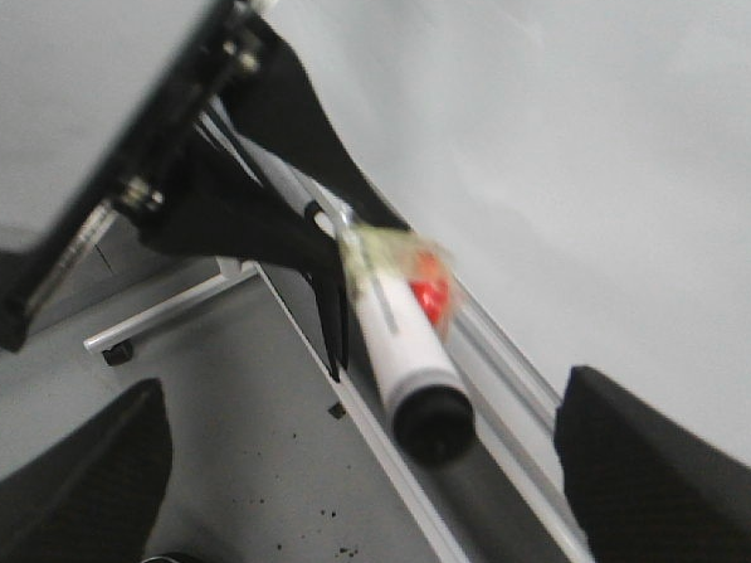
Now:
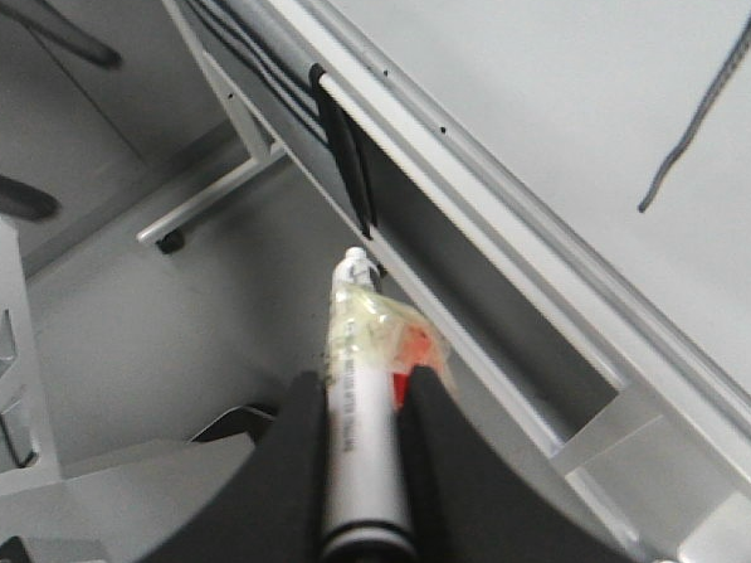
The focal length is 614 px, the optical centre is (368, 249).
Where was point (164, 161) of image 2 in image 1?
[128, 267]
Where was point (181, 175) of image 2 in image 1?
[144, 283]
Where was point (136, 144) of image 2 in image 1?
[102, 246]
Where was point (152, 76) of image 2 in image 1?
hidden
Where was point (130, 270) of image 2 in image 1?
[67, 378]
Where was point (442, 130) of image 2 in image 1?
hidden
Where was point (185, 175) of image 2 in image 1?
[148, 284]
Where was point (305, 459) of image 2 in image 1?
on the gripper
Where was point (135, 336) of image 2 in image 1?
hidden
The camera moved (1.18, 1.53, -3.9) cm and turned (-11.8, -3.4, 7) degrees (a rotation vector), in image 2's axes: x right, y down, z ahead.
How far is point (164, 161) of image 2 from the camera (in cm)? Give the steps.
Same point in image 1: (128, 267)
Lens distortion: small
With the camera's turn undone = (128, 267) rotated by (11.8, 3.4, -7) degrees = (163, 168)
Disparity in y = 168 - 161 = 7 px, too small to triangulate
Depth by eye ≈ 122.2 cm
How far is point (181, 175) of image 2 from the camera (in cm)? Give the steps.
Same point in image 1: (144, 283)
Lens distortion: small
With the camera's turn undone = (144, 283) rotated by (11.8, 3.4, -7) degrees = (181, 181)
Disparity in y = 181 - 175 = 6 px, too small to triangulate
Depth by eye ≈ 129.1 cm
